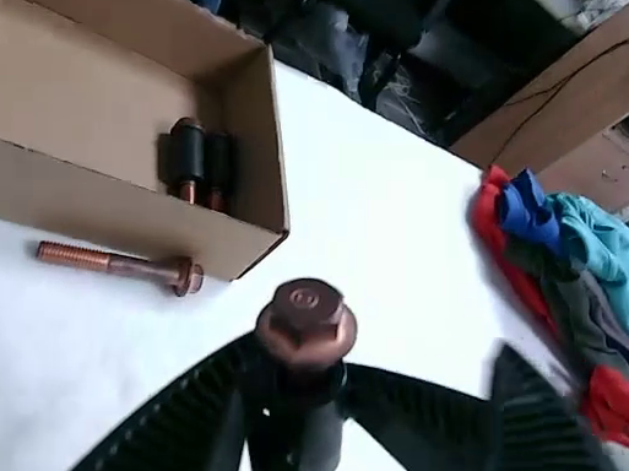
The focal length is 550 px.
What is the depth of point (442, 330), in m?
0.41
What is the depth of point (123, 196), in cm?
23.9
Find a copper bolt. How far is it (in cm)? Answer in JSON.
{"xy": [307, 320], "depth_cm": 10.5}
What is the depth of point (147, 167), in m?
0.31
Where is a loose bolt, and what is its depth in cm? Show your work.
Location: (117, 261)
Endpoints: (38, 259), (203, 279)
Span in the image = sqrt((203 - 38)^2 + (279 - 259)^2) = 166 px
True span ≈ 7.4 cm
Depth = focal length * true span / span in the image = 550 * 7.4 / 166 = 24.5 cm
